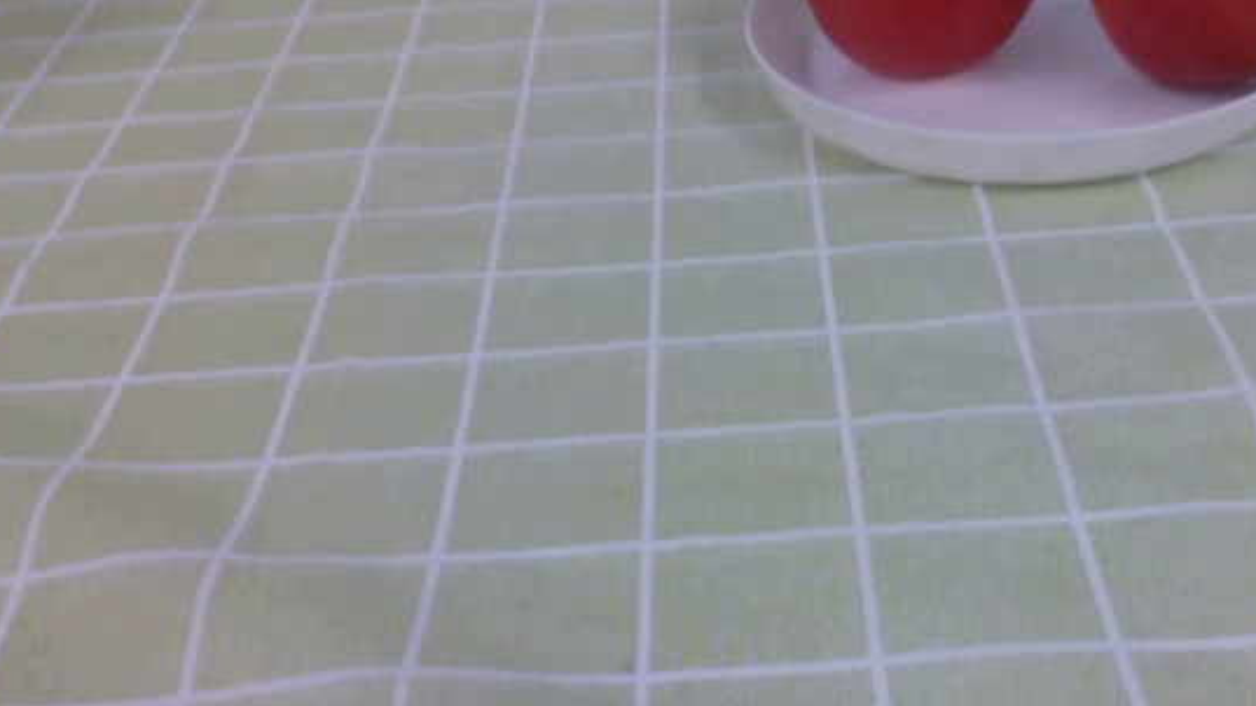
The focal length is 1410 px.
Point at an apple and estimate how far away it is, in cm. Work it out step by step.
Pixel: (915, 10)
Edges: (812, 10), (1027, 10)
Apparent size = 1027 − 812 = 215 px
Real size ≈ 7.2 cm
Distance from the camera = focal length × real size ÷ apparent size = 1410 × 7.2 ÷ 215 = 47.2 cm
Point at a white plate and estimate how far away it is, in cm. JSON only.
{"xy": [1056, 111], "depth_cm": 48.3}
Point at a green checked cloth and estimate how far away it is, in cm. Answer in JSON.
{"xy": [609, 559], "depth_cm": 34.6}
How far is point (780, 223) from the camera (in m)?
0.458
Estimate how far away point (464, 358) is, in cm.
42.0
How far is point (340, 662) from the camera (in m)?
0.330
